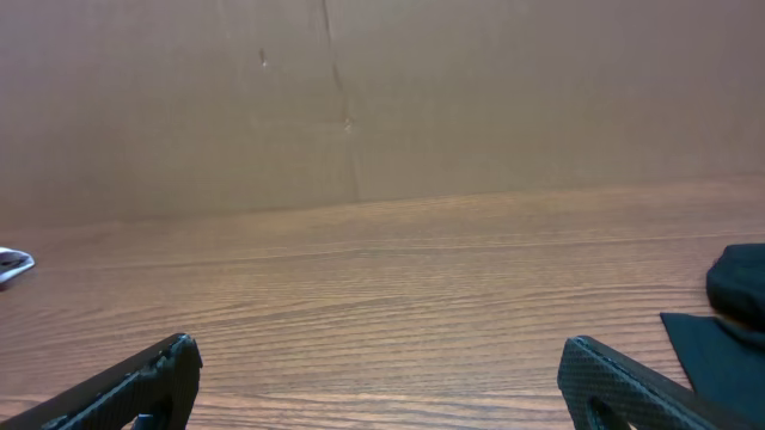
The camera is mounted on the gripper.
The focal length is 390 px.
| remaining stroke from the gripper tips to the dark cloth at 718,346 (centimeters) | 15.9 |
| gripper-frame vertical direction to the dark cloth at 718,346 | down |
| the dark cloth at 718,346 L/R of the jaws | right |
